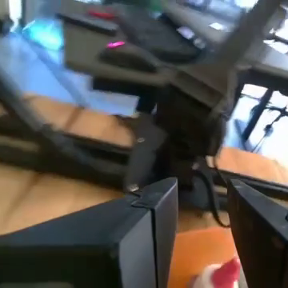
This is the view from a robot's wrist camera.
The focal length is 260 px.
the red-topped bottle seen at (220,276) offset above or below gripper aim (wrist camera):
Down 3.3 inches
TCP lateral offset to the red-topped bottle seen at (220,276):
Right 0.6 inches
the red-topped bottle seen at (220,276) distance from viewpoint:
6.6 inches
